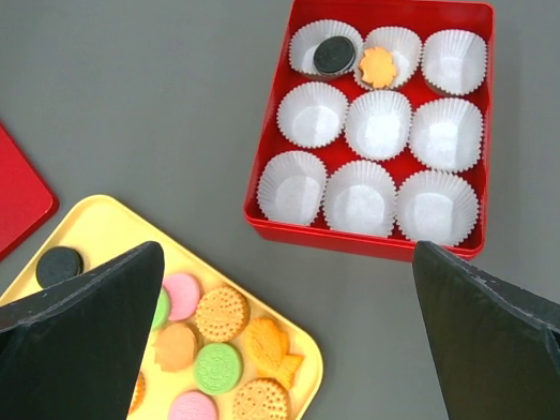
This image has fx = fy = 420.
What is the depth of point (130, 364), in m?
0.119
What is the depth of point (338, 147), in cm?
42.4
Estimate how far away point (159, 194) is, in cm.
44.3
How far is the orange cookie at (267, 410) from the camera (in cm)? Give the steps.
Physical span ~ 4.8 cm
Endpoints: (232, 410), (288, 410)
Span in pixels = 288 - 232 = 56 px
Distance from the camera = focal length * physical span / span in pixels = 420 * 4.8 / 56 = 36.0 cm
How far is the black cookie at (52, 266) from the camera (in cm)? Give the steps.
Physical span ~ 4.7 cm
Endpoints: (36, 273), (79, 255)
Span in pixels = sqrt((79 - 36)**2 + (273 - 255)**2) = 47 px
Distance from the camera = focal length * physical span / span in pixels = 420 * 4.7 / 47 = 42.0 cm
